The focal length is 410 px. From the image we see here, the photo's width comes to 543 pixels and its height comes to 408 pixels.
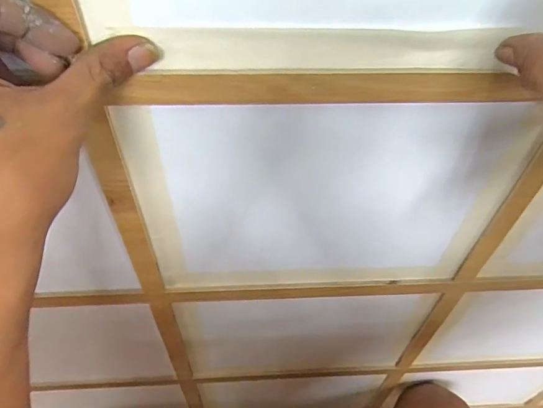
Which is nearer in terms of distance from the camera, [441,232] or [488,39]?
[488,39]

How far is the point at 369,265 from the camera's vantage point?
15.52 inches

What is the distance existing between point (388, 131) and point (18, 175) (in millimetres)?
216

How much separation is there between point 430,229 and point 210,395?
0.484 m

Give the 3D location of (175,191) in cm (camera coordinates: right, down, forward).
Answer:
(-7.2, -1.0, 30.9)

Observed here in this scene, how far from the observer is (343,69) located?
239mm

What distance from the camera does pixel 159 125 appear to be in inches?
10.42

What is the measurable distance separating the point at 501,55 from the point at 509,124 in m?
0.061

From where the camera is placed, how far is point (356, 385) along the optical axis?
0.700m

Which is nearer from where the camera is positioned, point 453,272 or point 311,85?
point 311,85

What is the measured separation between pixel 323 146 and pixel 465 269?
222 millimetres

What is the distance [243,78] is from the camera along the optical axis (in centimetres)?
23.9

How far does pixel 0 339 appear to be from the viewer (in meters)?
0.192

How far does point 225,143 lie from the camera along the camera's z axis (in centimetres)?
28.4

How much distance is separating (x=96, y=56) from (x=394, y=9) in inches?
6.26

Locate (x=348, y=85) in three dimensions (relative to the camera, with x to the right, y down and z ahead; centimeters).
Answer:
(4.7, -7.1, 24.7)

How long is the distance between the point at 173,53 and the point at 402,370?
552 mm

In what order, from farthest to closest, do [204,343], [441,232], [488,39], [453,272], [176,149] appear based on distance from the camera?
1. [204,343]
2. [453,272]
3. [441,232]
4. [176,149]
5. [488,39]

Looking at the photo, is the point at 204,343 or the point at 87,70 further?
the point at 204,343

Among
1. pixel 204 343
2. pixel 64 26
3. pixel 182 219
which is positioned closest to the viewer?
pixel 64 26

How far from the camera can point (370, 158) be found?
29.6 centimetres

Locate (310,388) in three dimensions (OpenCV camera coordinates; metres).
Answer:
(0.069, 0.324, 0.720)

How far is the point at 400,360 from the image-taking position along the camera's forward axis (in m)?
0.583
